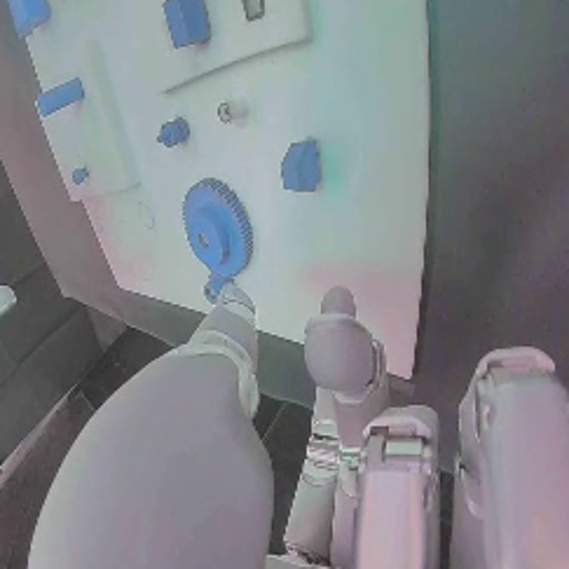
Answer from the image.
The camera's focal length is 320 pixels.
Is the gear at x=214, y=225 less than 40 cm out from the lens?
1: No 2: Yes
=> 2
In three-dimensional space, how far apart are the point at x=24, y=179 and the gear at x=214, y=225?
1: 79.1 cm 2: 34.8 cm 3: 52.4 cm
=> 3
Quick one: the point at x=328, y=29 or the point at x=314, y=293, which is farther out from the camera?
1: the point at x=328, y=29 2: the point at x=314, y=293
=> 2
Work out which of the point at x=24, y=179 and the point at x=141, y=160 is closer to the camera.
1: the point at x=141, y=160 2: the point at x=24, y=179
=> 1
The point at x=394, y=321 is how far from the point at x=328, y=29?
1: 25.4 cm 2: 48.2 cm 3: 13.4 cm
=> 3
